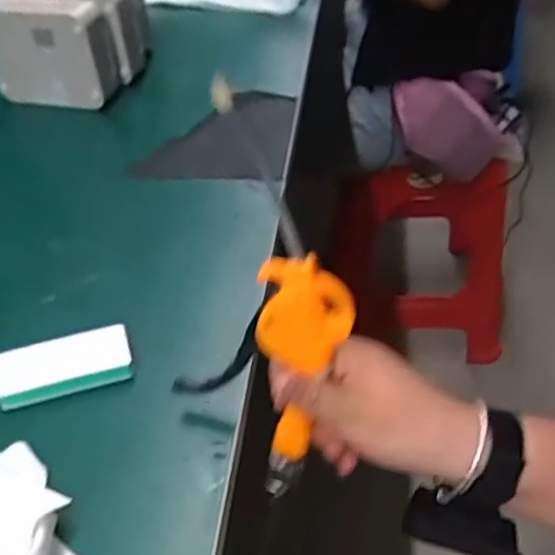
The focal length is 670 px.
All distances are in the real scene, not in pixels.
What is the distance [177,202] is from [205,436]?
9.55 inches

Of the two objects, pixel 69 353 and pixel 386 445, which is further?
pixel 69 353

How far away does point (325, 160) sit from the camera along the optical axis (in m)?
1.255

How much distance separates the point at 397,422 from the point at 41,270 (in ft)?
1.056

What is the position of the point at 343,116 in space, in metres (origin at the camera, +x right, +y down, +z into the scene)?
(0.111, -0.267, 1.163)

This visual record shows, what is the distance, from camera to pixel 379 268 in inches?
59.17

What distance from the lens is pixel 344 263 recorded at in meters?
1.497

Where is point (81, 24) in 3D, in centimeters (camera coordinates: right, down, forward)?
(-18.9, -24.2, 69.1)

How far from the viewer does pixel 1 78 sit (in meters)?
0.752

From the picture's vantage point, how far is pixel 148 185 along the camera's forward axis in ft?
2.057

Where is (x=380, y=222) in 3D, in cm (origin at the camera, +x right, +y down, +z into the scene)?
(21.5, -11.2, 141.8)

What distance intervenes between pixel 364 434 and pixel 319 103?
83.9 cm

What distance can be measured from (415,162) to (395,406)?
28.89 inches

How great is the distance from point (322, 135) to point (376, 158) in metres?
0.198

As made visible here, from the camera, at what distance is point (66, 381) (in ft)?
1.473

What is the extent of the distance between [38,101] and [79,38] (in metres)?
0.096

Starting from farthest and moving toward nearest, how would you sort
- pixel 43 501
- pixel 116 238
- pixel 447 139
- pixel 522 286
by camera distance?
pixel 522 286 → pixel 447 139 → pixel 116 238 → pixel 43 501

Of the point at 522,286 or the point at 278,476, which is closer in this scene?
the point at 278,476

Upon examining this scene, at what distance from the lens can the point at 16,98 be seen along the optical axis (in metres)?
0.759

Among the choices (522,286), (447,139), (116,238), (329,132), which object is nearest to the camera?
(116,238)

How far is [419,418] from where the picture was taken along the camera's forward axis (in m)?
0.393

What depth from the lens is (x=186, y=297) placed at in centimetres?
51.3

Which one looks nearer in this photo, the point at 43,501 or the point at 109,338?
the point at 43,501
